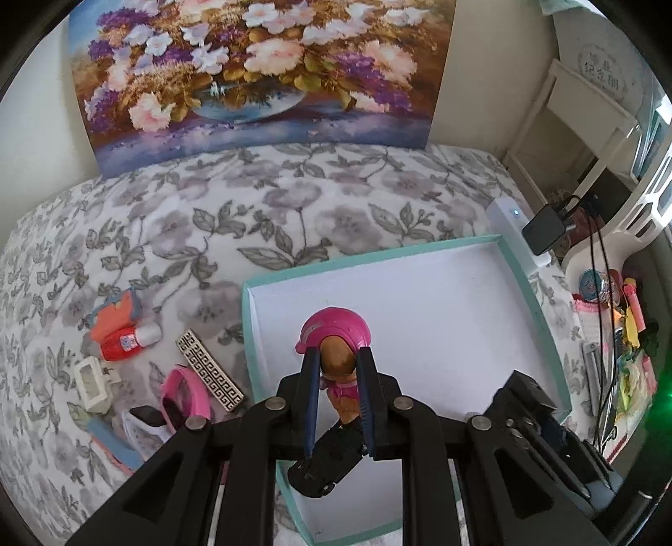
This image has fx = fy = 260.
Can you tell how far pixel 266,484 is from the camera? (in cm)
Maybe 4.7 centimeters.
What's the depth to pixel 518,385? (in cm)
About 13.6 centimeters.
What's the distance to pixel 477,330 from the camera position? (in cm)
The depth is 23.4 centimeters.
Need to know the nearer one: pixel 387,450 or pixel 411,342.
I'd say pixel 387,450.
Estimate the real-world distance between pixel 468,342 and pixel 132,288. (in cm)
Roughly 36.3 centimeters in a straight line.
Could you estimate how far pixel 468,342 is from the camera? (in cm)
22.8 centimeters or so.
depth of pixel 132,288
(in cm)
Somewhere near 22.5 centimeters.
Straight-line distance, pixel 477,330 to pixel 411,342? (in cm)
Roughly 7.7 centimeters.
